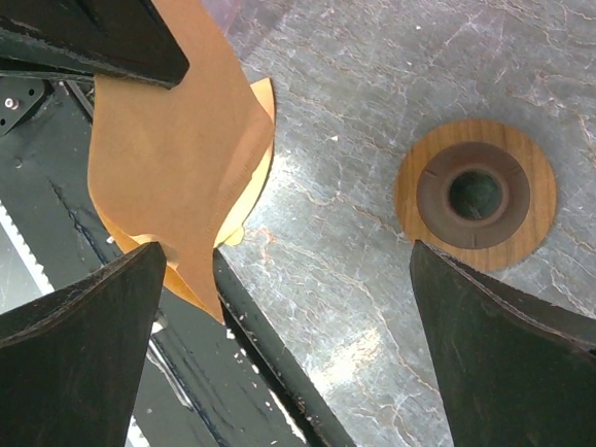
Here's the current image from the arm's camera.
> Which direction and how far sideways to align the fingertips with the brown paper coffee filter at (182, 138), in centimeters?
3.7 centimeters left.
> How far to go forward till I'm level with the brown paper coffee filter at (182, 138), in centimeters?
About 4.0 centimeters along the axis.
